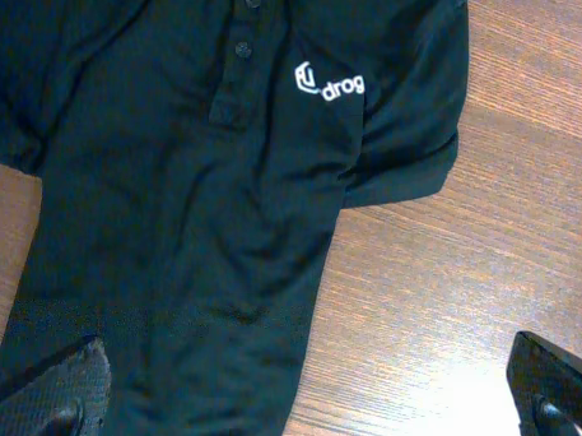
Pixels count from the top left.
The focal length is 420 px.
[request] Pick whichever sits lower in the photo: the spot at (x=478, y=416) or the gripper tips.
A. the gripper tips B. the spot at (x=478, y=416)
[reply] B.
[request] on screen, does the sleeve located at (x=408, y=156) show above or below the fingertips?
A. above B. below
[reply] A.
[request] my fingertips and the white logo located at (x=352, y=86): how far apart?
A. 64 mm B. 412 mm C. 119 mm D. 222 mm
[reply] D.
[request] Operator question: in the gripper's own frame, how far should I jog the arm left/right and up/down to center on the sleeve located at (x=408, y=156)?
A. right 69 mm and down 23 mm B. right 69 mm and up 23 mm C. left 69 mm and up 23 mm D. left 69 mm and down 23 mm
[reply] A.
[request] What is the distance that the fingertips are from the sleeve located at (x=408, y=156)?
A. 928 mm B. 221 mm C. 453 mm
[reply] B.
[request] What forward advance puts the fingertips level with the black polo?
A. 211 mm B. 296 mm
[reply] A.
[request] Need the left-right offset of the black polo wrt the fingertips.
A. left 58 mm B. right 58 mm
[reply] A.
